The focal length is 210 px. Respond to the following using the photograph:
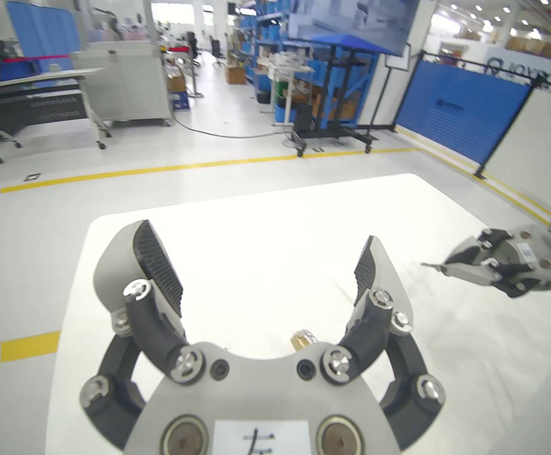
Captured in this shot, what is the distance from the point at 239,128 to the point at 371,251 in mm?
3073

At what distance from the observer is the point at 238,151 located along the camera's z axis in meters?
2.33

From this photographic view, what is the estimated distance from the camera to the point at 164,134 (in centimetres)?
250.8

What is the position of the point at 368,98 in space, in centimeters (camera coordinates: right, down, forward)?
(136.0, -175.4, 271.0)

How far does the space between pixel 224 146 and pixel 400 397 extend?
259.3 centimetres

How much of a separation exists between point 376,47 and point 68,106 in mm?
3206

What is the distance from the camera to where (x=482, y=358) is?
0.30 m

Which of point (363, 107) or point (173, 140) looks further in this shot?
point (363, 107)

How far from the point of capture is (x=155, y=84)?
2433 millimetres

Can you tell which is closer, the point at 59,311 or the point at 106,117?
the point at 59,311

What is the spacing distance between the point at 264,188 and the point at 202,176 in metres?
0.59

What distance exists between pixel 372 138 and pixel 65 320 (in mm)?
3164

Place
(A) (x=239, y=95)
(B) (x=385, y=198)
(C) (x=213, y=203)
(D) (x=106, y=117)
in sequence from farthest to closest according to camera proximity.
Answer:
(A) (x=239, y=95) > (D) (x=106, y=117) > (B) (x=385, y=198) > (C) (x=213, y=203)

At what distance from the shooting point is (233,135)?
263.9 centimetres

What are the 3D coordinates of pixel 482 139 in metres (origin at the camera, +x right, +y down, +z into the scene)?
(2.506, -1.026, 2.198)

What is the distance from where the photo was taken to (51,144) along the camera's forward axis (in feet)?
7.05

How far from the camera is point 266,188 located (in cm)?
184.4

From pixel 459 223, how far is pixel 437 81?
3.15 m

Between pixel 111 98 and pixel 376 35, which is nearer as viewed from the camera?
pixel 376 35

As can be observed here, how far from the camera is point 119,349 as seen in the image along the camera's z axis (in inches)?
2.67

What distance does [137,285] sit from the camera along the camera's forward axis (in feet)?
0.25

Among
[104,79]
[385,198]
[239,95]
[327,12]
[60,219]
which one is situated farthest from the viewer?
[239,95]

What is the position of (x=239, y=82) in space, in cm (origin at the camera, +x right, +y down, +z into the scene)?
(-72.5, -364.1, 504.3)
